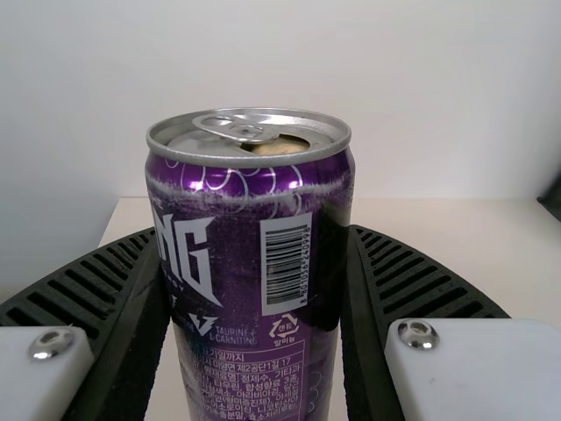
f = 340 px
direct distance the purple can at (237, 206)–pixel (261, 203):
0.005 metres
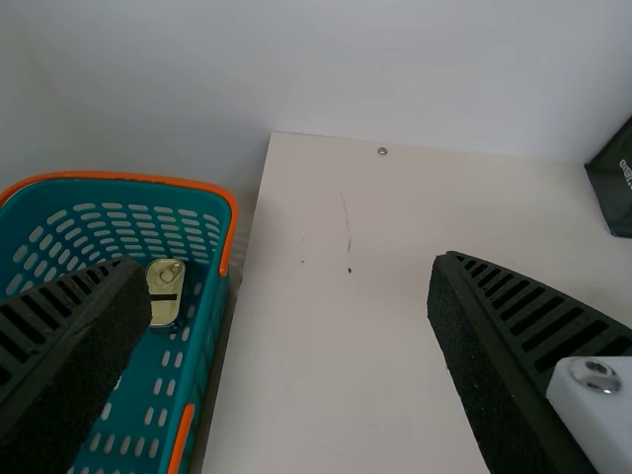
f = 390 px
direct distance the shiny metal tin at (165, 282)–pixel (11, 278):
0.175 metres
